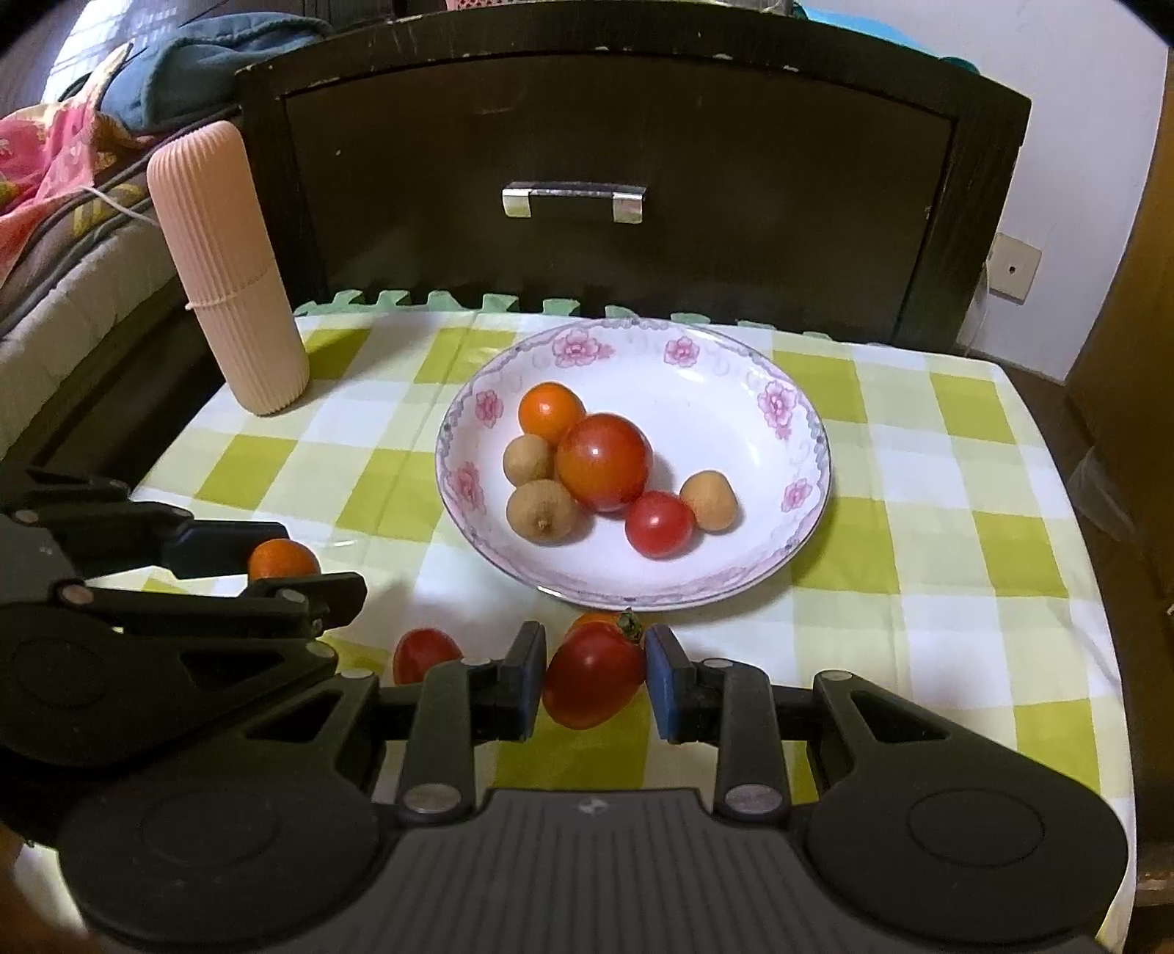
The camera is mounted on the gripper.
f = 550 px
For the oblong red tomato near <592, 683> versus the floral plate near <696, 419>, closer to the camera is the oblong red tomato.
Of the orange near <282, 562> and the handle near <572, 202>, the more remote from the camera is the handle.
From the image, the width of the oblong red tomato near <592, 683> is estimated at 2.3 cm.
